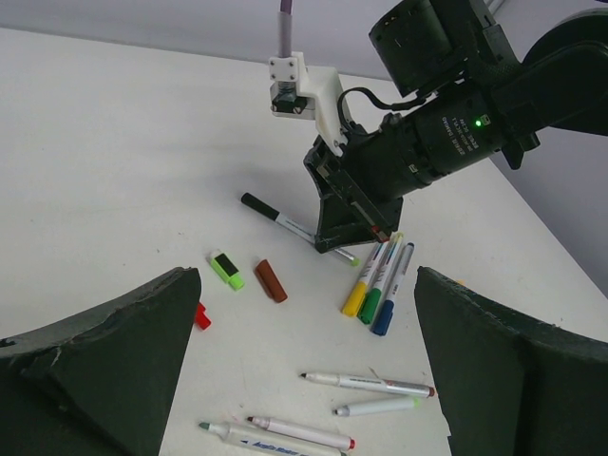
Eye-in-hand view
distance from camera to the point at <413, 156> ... 27.4 centimeters
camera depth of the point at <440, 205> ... 54.3 centimeters
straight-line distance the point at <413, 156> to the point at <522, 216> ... 46.4 centimeters
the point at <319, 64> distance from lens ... 67.0 centimeters
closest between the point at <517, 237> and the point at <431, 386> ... the point at <431, 386>
